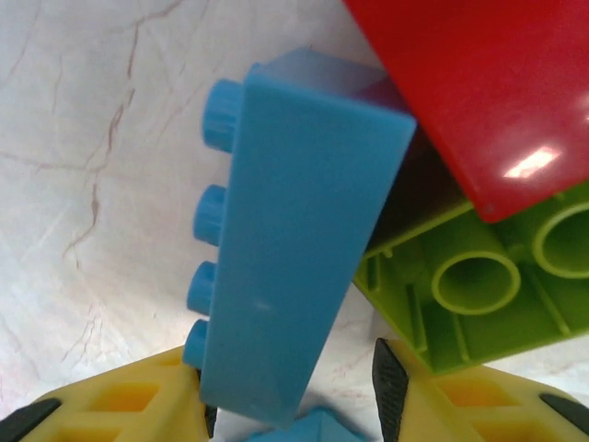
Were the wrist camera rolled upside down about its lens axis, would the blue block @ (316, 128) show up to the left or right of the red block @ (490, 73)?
right
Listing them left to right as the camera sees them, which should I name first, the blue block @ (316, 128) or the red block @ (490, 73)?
the blue block
